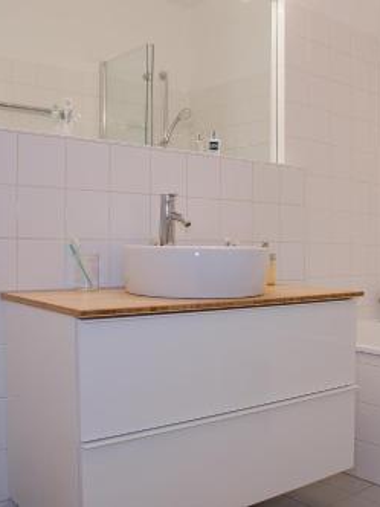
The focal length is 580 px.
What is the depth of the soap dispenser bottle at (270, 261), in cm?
210.4
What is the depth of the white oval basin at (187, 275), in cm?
151.5
